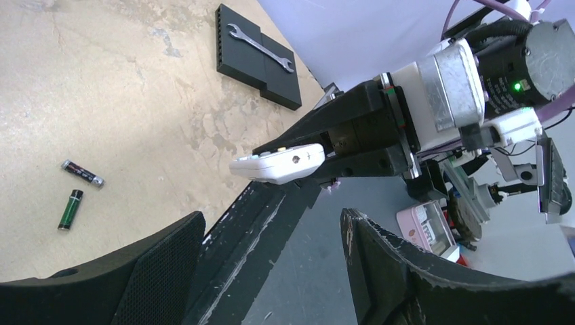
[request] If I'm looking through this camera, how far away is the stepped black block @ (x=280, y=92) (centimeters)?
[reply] Somewhere near 60.9 cm.
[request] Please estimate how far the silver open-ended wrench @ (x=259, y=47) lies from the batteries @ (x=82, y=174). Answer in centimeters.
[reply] Best guess: 41.9 cm.
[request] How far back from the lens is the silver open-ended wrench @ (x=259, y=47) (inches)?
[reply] Around 24.0 in.
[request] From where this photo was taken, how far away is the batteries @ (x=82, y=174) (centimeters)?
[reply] 32.1 cm or so.
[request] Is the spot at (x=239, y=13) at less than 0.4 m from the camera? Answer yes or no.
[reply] no
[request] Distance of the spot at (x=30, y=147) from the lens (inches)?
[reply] Its depth is about 11.9 in.
